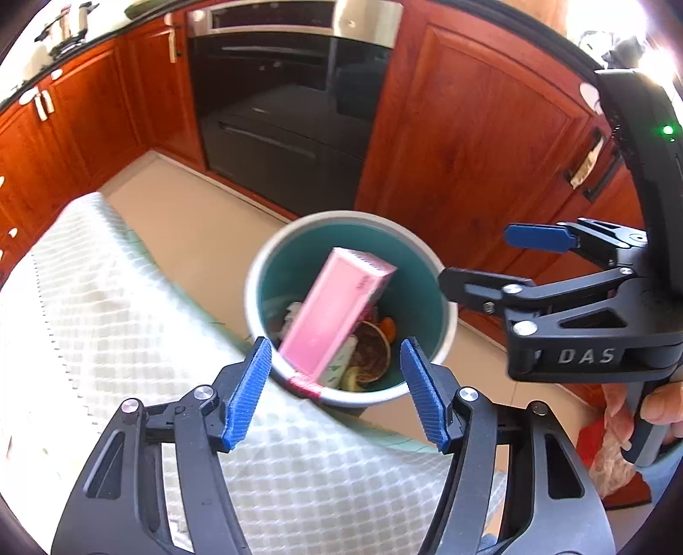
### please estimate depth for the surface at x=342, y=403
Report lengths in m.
roughly 0.209 m

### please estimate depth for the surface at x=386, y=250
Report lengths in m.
roughly 0.349 m

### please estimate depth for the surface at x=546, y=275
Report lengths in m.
roughly 0.405 m

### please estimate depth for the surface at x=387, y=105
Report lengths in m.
roughly 0.365 m

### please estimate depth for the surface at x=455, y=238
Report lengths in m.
roughly 0.494 m

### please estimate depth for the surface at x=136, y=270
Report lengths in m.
roughly 0.191 m

